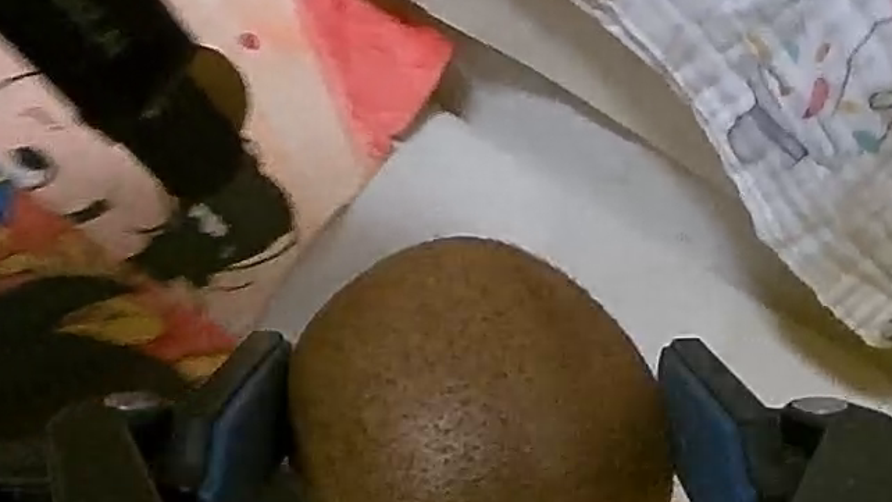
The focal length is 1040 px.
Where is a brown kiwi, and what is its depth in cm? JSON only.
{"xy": [478, 423], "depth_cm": 11.7}
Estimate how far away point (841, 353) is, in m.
0.359
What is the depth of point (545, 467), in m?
0.116
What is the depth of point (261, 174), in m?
0.299
